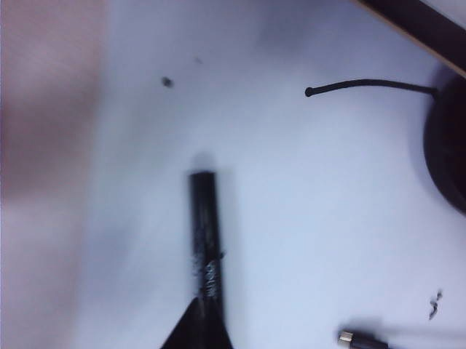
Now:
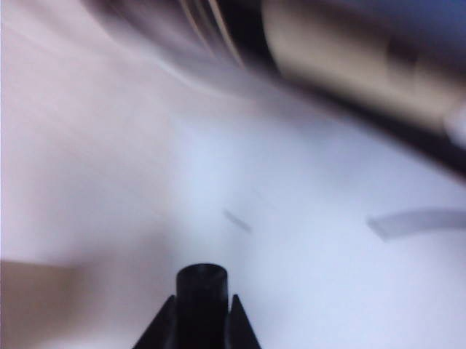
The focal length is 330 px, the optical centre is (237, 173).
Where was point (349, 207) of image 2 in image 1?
[291, 72]
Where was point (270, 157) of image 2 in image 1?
[213, 12]
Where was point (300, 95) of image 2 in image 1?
out of view
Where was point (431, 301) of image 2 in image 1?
[357, 162]
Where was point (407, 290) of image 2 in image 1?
[337, 152]
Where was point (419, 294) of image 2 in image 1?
[347, 156]
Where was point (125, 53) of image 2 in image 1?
out of view
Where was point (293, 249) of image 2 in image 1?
[234, 113]
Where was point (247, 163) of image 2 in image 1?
[186, 17]
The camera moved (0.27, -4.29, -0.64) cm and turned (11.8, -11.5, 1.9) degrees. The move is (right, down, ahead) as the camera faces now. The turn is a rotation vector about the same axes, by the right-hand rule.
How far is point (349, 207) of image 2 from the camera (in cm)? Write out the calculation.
Match in image 1: (291, 72)
Lens distortion: small
Corrected for the turn = (291, 72) rotated by (-11.8, 11.5, -1.9) degrees = (356, 137)
Parallax in y = 137 - 207 = -70 px
Pixels from centre = 137 - 173 = -36 px
Depth = (focal length * move down - pixels from centre * move ahead) / parallax = (330 * (-4.29) - (-36) * (-0.64)) / (-70) = (-1415.7 - 23.04) / (-70) = -1438.74 / (-70) = 20.6 cm
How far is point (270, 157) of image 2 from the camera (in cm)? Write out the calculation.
Match in image 1: (213, 12)
Lens distortion: small
Corrected for the turn = (213, 12) rotated by (-11.8, 11.5, -1.9) degrees = (275, 89)
Parallax in y = 89 - 157 = -68 px
Pixels from centre = 89 - 173 = -84 px
Depth = (focal length * move down - pixels from centre * move ahead) / parallax = (330 * (-4.29) - (-84) * (-0.64)) / (-68) = (-1415.7 - 53.76) / (-68) = -1469.46 / (-68) = 21.6 cm
